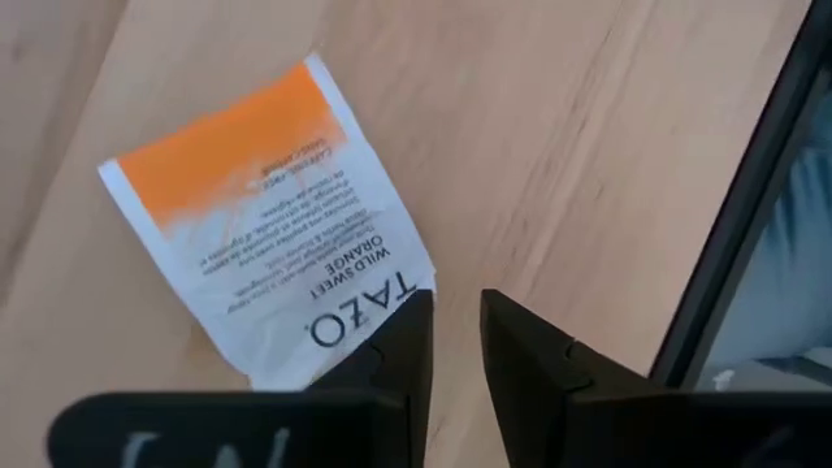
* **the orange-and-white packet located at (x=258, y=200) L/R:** Left.
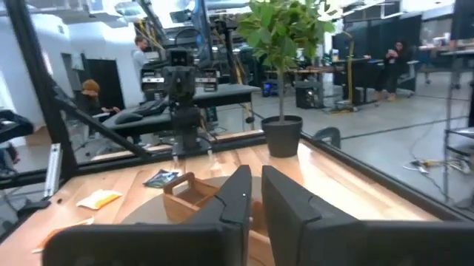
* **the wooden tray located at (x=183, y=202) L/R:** Left.
